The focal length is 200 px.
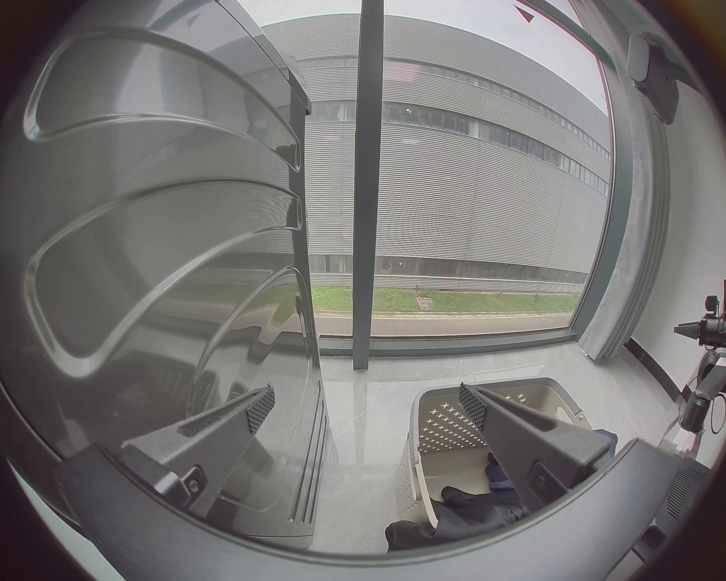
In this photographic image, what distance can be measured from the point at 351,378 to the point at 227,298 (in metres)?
0.73

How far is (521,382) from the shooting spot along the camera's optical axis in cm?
33.3

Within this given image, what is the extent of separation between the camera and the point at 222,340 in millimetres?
117

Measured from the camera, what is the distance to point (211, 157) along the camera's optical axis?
0.294 feet

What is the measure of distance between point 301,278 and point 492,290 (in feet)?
2.94

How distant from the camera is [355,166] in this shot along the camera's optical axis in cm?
48.5

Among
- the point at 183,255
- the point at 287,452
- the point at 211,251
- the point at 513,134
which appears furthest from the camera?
the point at 513,134

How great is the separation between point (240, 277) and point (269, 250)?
57 mm

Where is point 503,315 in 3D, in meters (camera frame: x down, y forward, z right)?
(0.132, 0.905, 0.746)

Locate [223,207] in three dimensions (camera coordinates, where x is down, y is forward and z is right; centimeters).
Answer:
(-5.7, 11.1, -9.5)

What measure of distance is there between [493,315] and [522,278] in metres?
0.24

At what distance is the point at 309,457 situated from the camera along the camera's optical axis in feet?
1.02

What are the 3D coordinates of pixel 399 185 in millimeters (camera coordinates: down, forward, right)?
(-375, 651, 133)

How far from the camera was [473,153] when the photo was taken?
586 mm

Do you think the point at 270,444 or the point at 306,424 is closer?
the point at 270,444

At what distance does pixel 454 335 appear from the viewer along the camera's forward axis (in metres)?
0.95

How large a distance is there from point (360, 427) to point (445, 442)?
0.28m

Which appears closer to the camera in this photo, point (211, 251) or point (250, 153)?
point (211, 251)

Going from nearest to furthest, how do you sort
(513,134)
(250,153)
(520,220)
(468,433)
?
(250,153) → (468,433) → (513,134) → (520,220)

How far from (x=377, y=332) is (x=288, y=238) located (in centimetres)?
75.8

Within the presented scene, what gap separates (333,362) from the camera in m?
0.84

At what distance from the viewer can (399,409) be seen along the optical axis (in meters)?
0.64

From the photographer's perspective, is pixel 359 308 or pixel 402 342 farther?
pixel 402 342
